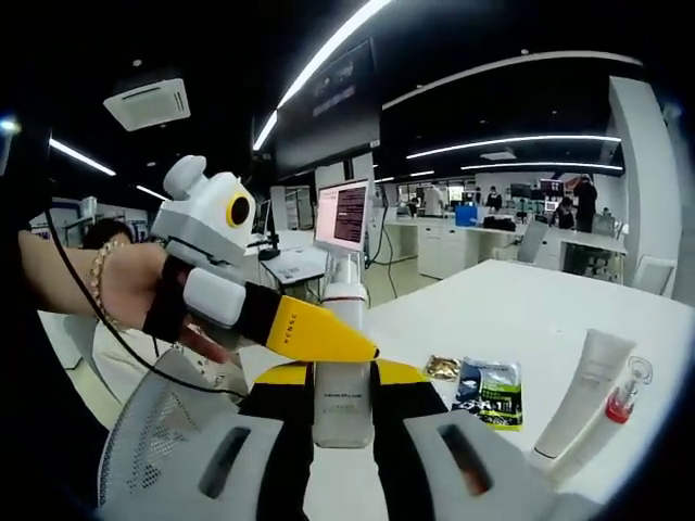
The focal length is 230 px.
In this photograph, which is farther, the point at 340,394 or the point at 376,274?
the point at 376,274

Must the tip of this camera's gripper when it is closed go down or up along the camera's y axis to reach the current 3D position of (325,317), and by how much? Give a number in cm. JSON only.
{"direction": "up", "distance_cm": 2.9}

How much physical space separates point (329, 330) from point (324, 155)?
2.162 feet

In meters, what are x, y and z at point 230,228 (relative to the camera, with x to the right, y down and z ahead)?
(-0.086, -0.025, 0.157)

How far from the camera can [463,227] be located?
2.476m

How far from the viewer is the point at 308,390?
88 millimetres

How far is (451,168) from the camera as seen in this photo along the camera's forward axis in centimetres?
530.4

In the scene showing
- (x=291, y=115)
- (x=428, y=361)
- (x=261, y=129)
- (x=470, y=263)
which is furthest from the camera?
(x=261, y=129)

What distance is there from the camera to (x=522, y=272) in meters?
0.773

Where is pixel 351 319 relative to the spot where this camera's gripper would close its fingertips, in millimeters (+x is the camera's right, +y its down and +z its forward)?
(-8, -24, -6)

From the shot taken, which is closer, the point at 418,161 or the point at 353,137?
the point at 353,137

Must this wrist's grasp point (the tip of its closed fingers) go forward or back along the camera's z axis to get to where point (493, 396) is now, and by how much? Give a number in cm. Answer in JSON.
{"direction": "forward", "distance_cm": 12.9}

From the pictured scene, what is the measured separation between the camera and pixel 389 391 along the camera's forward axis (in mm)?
79

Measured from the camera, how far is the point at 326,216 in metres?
0.866

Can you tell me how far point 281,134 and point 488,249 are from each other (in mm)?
2730

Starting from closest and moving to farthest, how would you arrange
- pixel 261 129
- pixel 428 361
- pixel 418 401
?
pixel 418 401
pixel 428 361
pixel 261 129

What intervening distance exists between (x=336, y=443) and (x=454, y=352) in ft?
1.320

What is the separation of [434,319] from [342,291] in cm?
49.4

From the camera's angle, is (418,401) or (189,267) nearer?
(418,401)

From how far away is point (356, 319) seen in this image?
12.3 centimetres

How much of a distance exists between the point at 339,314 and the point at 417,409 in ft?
0.228

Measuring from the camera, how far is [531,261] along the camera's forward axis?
4.849 feet

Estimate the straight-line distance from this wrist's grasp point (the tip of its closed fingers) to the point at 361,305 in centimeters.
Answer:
3.0

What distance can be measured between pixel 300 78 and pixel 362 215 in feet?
7.150

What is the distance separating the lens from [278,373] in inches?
3.54

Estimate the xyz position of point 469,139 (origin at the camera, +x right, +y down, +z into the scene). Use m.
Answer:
(2.743, -2.674, 3.980)

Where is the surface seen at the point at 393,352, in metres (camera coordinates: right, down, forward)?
(0.100, 0.187, 0.437)
